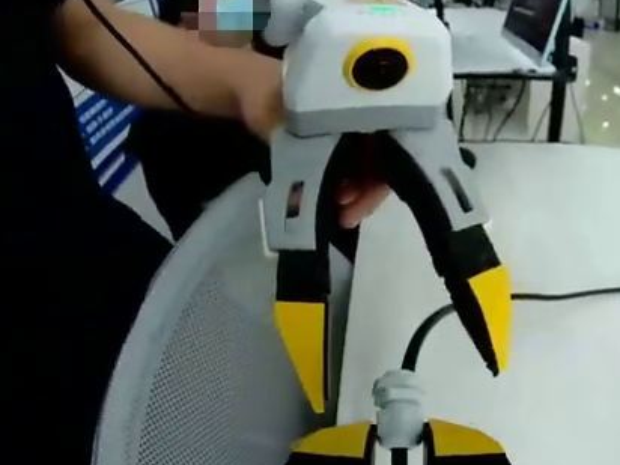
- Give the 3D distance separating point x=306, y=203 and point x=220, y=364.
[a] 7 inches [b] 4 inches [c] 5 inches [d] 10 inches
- a
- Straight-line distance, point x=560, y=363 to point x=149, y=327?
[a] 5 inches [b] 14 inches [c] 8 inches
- b
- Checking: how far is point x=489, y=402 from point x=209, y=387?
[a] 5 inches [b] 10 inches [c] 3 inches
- b
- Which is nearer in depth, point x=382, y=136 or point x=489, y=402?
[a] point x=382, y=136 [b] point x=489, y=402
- a
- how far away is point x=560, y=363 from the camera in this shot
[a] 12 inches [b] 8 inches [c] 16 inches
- b
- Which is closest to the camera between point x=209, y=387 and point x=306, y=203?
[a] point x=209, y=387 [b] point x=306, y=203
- b
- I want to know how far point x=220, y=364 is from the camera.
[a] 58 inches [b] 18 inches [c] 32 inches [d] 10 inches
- d
